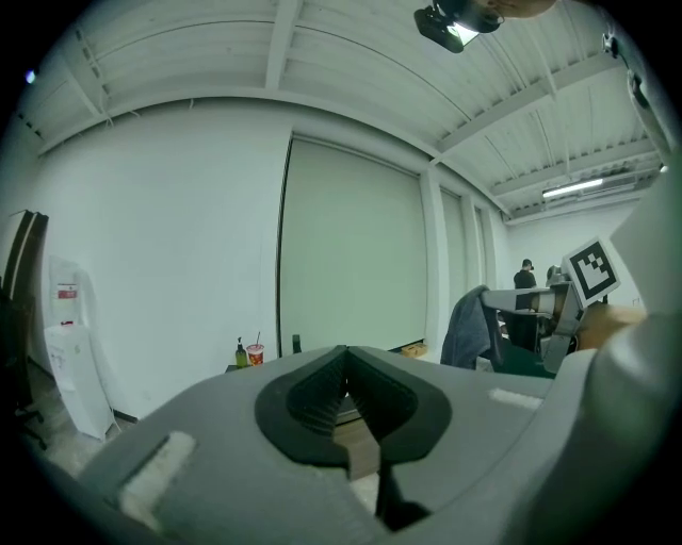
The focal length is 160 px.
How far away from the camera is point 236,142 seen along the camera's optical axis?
2.768 ft

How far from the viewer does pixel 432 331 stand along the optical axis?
1527 mm

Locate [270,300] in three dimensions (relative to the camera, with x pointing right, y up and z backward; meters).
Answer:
(-0.431, -0.194, -0.907)

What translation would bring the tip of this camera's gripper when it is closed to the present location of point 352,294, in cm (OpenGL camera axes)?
(7.4, -15.4, -116.0)

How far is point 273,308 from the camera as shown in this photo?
91.1cm

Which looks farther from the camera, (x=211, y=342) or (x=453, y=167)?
(x=453, y=167)

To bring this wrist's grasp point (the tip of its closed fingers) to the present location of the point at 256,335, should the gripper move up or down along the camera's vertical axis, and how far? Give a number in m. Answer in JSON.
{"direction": "down", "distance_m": 0.350}

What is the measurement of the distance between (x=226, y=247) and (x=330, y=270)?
72.5 centimetres

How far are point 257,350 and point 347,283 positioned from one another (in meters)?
0.790

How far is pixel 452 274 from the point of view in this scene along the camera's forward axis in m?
1.842

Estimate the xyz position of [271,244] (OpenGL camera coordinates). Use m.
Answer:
(-0.434, 0.149, -0.933)

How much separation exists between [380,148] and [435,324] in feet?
6.204

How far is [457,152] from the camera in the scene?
1.493 meters

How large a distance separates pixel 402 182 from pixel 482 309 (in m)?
1.815

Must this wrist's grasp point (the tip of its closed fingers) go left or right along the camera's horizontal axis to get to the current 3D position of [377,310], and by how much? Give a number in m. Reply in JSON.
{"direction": "right", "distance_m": 0.303}

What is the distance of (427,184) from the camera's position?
1632 millimetres

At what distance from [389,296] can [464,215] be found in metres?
1.910

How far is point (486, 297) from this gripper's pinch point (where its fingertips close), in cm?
21.6

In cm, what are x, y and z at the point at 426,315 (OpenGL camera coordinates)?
(92.8, -51.8, -160.4)

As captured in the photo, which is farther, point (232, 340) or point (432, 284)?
point (432, 284)

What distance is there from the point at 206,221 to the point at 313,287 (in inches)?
32.76

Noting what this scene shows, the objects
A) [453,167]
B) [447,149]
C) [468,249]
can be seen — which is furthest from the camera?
[468,249]

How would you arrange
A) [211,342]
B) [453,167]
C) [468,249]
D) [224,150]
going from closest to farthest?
[211,342] → [224,150] → [453,167] → [468,249]

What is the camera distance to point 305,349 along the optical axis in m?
1.089

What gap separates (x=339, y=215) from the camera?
1273 millimetres

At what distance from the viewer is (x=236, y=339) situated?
0.802m
